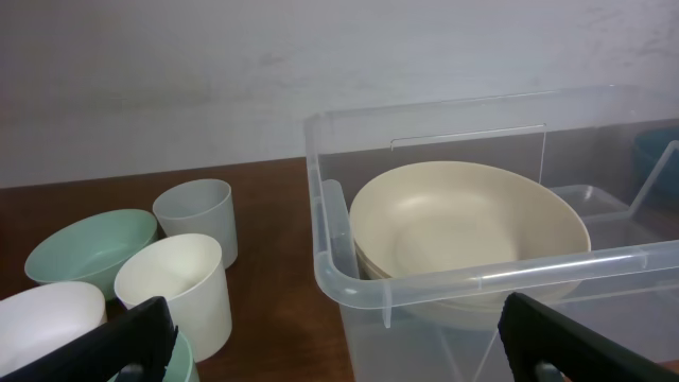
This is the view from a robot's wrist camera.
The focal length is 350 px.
fingertip-to-cup near [204, 201] distance: 31.8 cm
the container near [555, 136] left/right from fingers: right by 26.3 cm
fingertip approach offset of the container near [555, 136]: 33.6 cm
